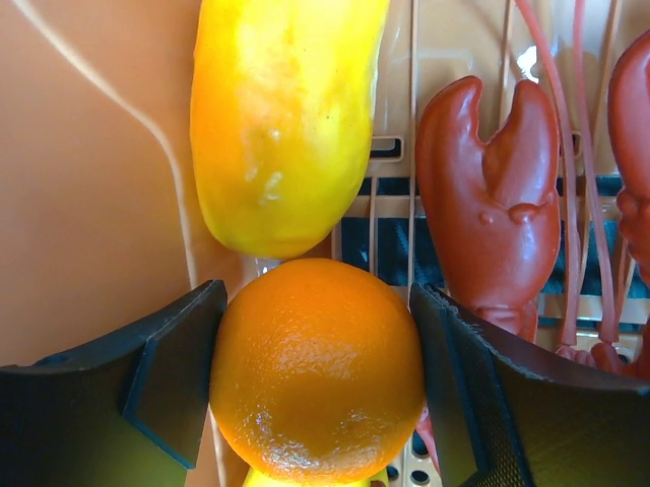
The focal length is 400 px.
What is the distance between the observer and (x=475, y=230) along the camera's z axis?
13.1 centimetres

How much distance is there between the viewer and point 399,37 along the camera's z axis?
147mm

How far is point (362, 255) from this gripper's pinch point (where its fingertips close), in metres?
0.03

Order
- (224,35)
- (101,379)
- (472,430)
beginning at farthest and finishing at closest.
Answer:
1. (224,35)
2. (472,430)
3. (101,379)

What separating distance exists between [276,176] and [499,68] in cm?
9.1

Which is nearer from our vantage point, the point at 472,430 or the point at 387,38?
the point at 472,430

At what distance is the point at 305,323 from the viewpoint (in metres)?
0.11

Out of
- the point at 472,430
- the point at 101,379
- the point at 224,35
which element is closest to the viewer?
the point at 101,379

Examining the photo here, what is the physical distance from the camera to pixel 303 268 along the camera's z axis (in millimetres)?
130

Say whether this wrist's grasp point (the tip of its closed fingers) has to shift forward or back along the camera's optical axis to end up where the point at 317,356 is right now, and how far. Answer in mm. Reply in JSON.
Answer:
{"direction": "back", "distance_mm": 38}

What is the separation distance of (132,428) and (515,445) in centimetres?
7.1

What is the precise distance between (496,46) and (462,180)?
54 millimetres

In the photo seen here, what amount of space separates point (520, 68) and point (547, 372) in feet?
0.39

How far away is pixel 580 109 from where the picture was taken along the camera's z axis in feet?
0.46

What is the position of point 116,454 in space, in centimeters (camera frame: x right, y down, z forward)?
(-3.8, 3.8, 7.2)

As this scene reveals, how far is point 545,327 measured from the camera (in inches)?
6.39

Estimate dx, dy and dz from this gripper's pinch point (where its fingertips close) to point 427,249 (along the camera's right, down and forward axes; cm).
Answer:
(4.4, -1.5, 1.4)

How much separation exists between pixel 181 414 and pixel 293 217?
6.6 cm

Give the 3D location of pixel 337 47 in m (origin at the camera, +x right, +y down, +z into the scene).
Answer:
(0.003, -0.058, 0.117)

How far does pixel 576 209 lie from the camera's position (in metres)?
0.15

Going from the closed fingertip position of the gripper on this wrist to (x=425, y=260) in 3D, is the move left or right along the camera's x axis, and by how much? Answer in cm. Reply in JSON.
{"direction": "right", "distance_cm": 4.4}

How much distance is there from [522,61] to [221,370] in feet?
0.48

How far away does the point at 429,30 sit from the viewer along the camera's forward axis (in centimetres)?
14.5

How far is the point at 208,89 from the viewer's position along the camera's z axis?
0.12 meters

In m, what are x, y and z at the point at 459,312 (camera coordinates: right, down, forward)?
(0.036, 0.019, 0.109)

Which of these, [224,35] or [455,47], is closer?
[224,35]
